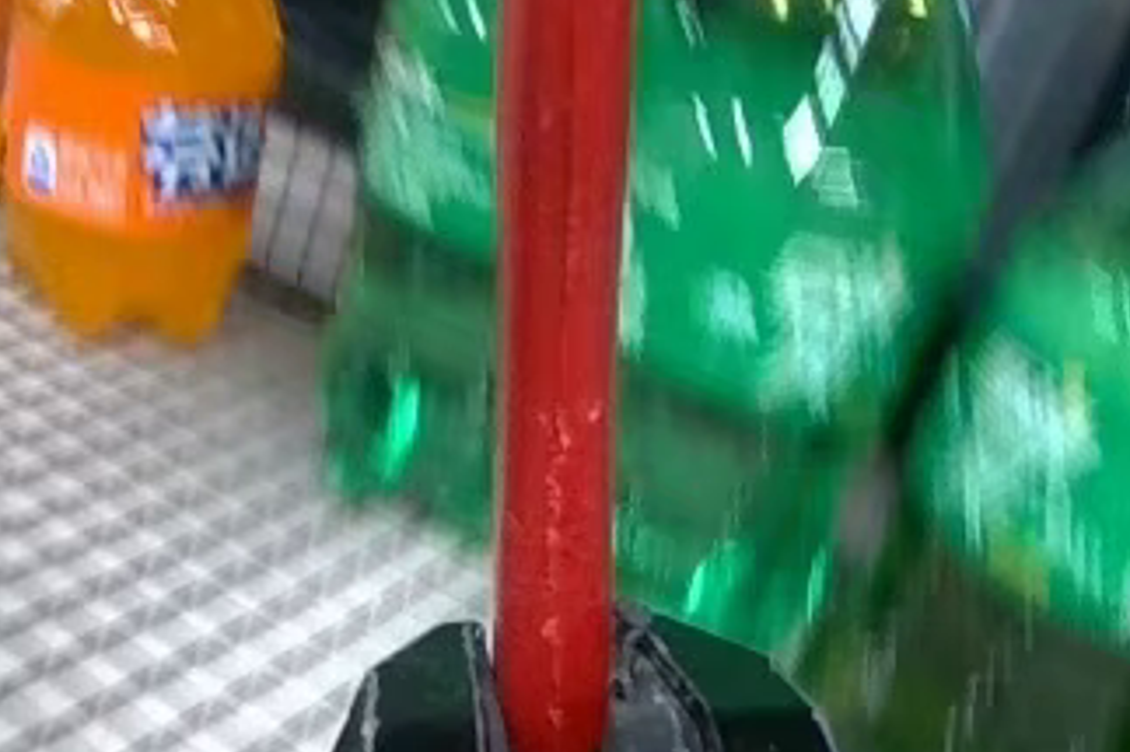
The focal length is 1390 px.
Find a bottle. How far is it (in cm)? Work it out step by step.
Location: (145, 75)
Edges: (20, 6), (278, 29)
Apparent size = √((278 - 20)² + (29 - 6)²) = 259 px
Physical size ≈ 5.6 cm
Depth = focal length · physical size / apparent size = 1390 · 5.6 / 259 = 30.1 cm
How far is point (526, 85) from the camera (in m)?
0.076
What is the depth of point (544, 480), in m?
0.078
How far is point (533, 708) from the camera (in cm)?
8.1
